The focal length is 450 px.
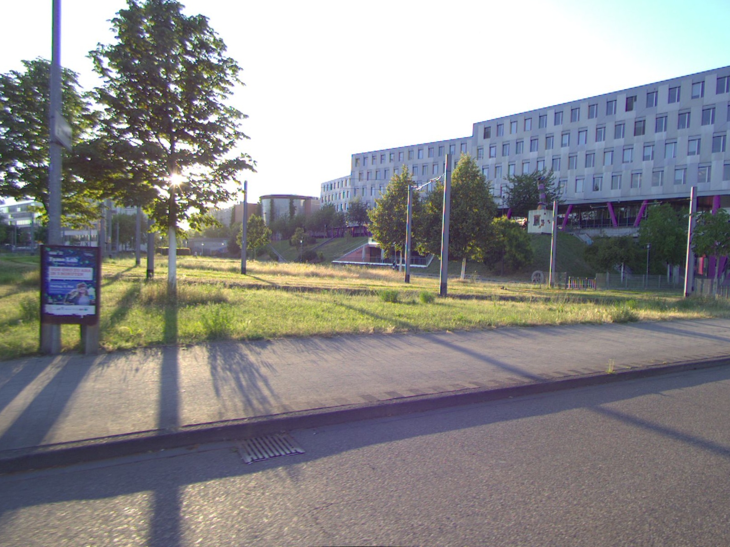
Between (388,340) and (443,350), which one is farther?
(388,340)

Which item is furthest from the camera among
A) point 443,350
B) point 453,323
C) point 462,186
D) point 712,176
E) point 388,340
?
point 712,176

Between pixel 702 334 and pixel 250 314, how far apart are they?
10938mm

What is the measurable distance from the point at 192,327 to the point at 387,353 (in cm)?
373

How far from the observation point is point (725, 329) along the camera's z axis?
39.6ft

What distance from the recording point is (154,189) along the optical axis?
45.4 ft

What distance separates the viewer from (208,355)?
641cm

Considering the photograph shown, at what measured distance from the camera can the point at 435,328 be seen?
957cm

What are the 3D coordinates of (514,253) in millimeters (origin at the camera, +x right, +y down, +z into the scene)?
(15896, -2055, 47777)

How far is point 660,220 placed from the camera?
46841 mm

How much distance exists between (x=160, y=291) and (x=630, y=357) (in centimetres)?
1137

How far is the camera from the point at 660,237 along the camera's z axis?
45402mm

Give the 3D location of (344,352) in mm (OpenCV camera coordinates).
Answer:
(-326, 1188, 7054)

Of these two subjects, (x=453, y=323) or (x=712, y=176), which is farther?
(x=712, y=176)

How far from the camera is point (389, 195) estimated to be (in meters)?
42.0

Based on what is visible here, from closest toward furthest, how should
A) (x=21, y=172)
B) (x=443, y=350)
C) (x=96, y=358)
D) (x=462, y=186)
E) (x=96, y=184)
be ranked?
(x=96, y=358), (x=443, y=350), (x=96, y=184), (x=21, y=172), (x=462, y=186)

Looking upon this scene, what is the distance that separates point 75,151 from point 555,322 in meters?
12.2

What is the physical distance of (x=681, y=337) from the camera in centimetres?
1030

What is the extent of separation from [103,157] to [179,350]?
25.0 ft

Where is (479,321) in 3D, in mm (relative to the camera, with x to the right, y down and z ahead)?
(2686, 1079, 10509)

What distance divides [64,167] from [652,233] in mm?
51297

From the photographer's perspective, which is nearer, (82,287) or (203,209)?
(82,287)

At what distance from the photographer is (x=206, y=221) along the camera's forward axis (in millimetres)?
13973
